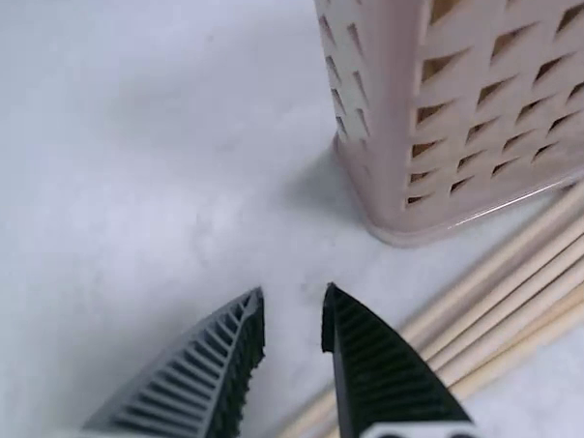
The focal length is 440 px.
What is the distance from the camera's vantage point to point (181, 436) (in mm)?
79

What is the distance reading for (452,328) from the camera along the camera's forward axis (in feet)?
0.558

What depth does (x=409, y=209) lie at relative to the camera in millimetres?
175

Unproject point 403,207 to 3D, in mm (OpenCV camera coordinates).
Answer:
(44, -5, 173)

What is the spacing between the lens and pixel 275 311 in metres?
0.189

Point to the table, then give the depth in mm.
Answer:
(126, 183), 239 mm

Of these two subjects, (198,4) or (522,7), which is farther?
(198,4)

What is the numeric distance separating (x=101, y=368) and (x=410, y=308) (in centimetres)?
13.6

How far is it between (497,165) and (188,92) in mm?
178

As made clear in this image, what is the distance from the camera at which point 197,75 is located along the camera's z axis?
0.877ft

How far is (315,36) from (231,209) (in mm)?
123

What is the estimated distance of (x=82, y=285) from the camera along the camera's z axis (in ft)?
0.700

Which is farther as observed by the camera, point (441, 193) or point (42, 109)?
point (42, 109)

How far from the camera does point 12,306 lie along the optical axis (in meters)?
0.215

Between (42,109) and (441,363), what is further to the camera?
(42,109)

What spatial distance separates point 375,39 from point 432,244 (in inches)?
4.19

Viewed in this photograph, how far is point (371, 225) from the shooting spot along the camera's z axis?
0.198 m

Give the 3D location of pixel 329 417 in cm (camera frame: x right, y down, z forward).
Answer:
(1.4, 7.5, 16.5)
